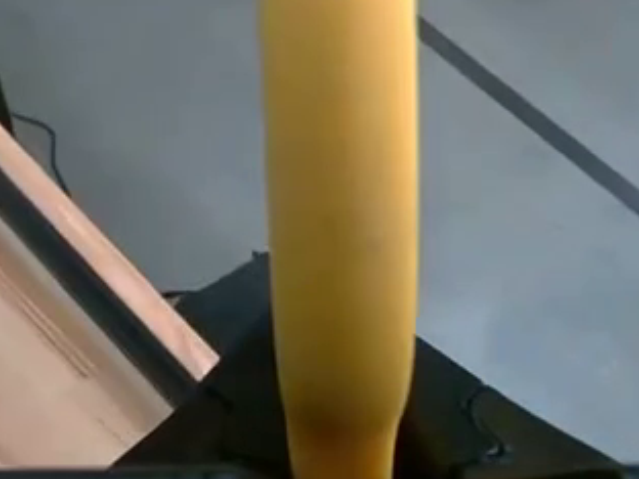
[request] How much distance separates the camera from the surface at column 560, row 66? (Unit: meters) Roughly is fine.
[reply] 2.0 m
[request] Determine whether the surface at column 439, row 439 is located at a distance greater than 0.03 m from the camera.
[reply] yes
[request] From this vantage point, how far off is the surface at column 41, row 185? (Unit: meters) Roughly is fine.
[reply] 0.5 m
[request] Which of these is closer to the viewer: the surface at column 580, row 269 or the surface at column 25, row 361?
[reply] the surface at column 25, row 361
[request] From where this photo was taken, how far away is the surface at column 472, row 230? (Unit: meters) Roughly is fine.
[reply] 1.6 m
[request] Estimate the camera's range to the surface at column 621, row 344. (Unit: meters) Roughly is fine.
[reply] 1.6 m
